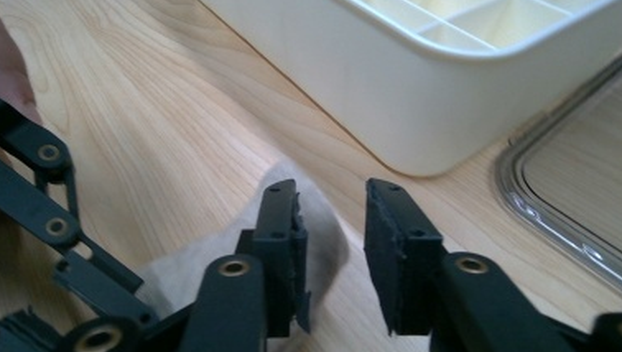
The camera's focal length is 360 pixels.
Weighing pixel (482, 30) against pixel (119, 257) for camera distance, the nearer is pixel (119, 257).
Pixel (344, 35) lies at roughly 6 inches from the camera.
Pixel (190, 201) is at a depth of 7 inches.
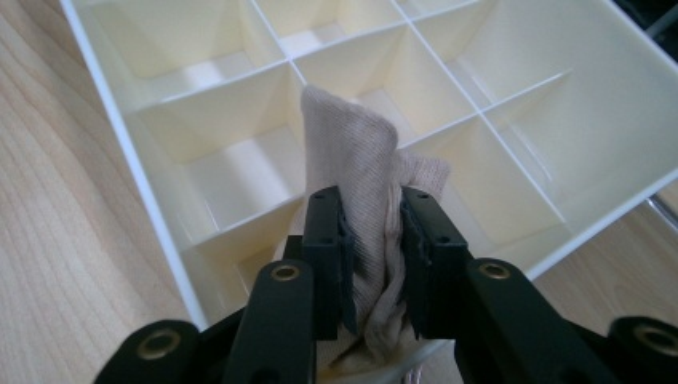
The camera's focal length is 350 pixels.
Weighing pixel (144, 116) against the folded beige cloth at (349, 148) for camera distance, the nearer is the folded beige cloth at (349, 148).
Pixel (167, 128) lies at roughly 6 inches from the camera.
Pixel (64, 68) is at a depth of 7 inches.
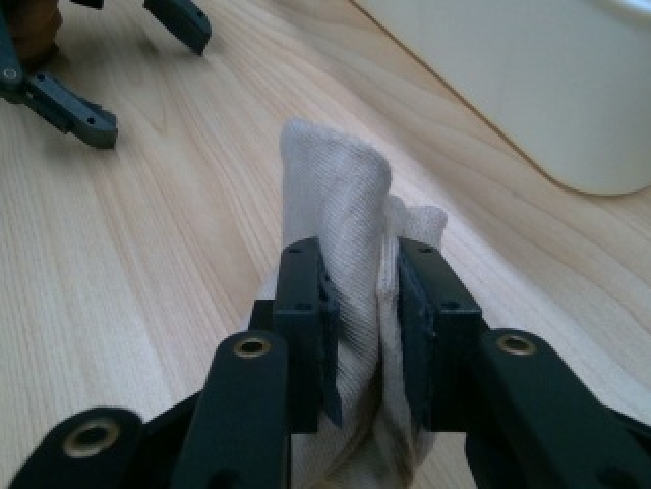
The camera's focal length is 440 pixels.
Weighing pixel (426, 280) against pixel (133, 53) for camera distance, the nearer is pixel (426, 280).
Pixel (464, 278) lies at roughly 6 inches from the camera.
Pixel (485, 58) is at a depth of 7 inches.
